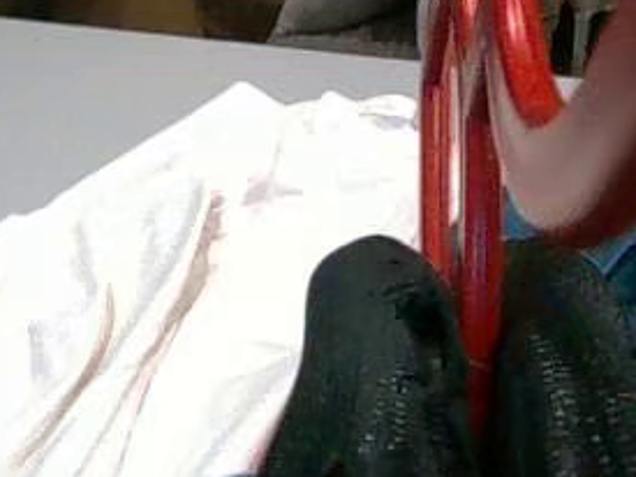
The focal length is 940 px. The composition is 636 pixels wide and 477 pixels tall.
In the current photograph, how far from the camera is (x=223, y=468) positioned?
28.2 centimetres

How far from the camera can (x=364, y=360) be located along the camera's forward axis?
0.235 feet

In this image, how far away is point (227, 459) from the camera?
285 mm

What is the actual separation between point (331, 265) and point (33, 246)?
347 mm

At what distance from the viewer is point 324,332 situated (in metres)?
0.077

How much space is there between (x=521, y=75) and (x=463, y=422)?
0.026 meters

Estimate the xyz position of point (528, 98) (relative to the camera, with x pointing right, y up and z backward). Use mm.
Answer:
(15, 10, -66)

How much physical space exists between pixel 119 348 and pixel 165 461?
0.086m

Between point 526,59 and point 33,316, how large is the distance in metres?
0.342

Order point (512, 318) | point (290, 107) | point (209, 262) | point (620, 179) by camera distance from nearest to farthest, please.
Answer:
point (620, 179), point (512, 318), point (209, 262), point (290, 107)

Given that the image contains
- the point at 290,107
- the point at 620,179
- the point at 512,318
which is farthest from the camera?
the point at 290,107

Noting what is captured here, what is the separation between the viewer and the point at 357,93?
1.982 feet

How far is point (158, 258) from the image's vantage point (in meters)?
0.429

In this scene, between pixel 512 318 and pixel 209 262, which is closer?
pixel 512 318

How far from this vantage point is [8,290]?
1.277ft

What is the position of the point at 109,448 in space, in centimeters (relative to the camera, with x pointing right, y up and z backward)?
(-6.4, -6.5, -29.8)

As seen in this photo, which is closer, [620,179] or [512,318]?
[620,179]

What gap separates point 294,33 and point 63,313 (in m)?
0.977

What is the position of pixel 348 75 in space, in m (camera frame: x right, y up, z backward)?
(0.021, 0.110, -0.623)

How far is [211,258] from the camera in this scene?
434 mm

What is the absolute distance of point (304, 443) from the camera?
0.068m
